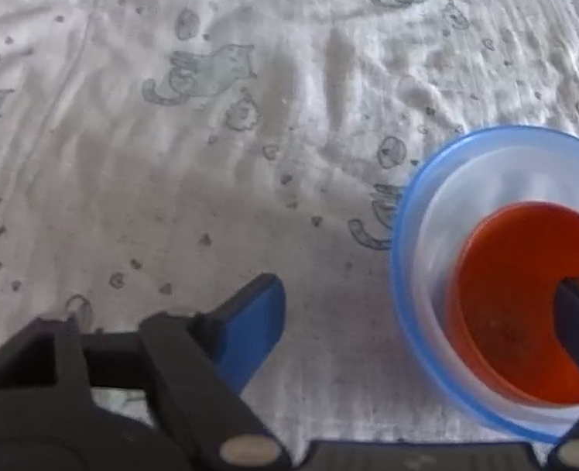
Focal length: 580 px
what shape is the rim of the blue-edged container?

The rim is round.

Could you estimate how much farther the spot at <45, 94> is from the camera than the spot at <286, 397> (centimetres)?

4.1 centimetres.

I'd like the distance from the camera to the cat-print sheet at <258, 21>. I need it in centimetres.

24.5 centimetres.

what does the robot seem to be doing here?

Placing or picking up a cup in a bowl

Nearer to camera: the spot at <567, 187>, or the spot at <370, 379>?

The spot at <567, 187>.

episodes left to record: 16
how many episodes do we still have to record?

16 episodes

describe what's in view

A dark gripper with blue on its finger is over a pale cat-print cloth, with a red-orange cup sitting inside a clear, blue-rimmed bowl on the right.

